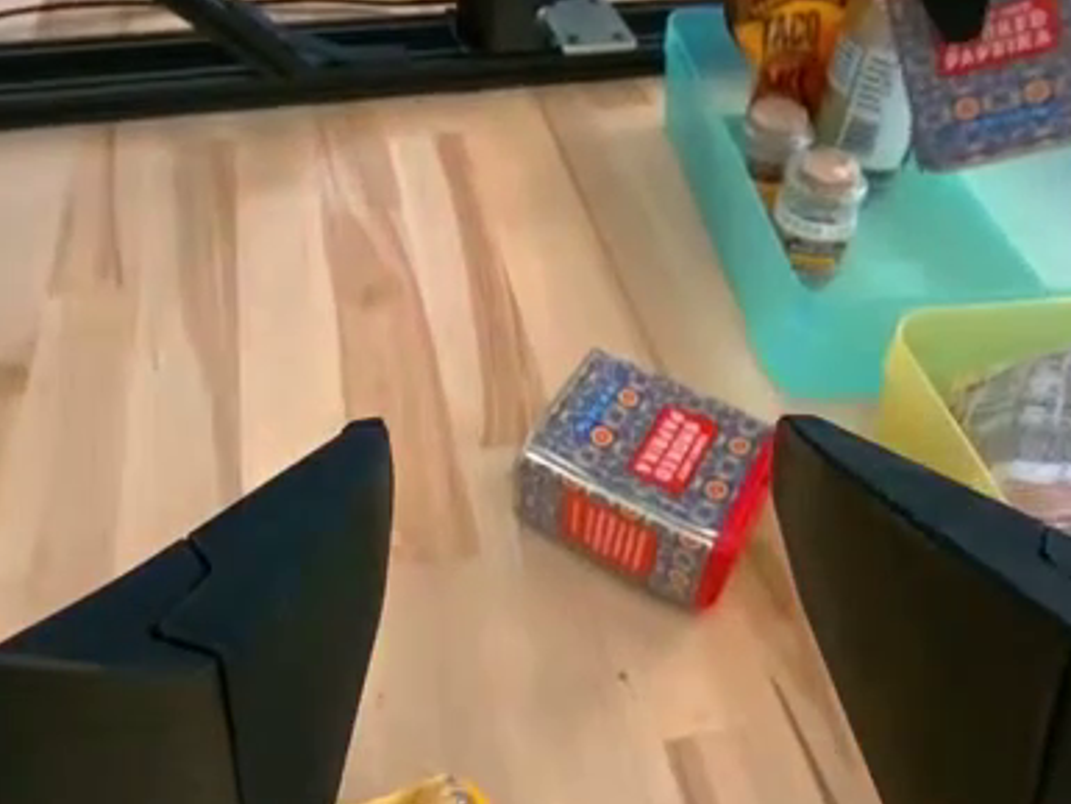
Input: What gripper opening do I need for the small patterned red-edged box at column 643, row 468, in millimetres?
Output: Best guess: 81 millimetres.
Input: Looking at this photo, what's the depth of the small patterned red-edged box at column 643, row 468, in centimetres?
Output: Its depth is about 31.9 centimetres.
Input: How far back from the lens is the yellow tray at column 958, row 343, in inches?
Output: About 14.1 inches from the camera.
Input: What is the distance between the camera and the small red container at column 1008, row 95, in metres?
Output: Roughly 0.307 metres from the viewpoint.
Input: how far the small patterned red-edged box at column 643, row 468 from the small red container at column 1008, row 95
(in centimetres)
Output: Around 17.9 centimetres.
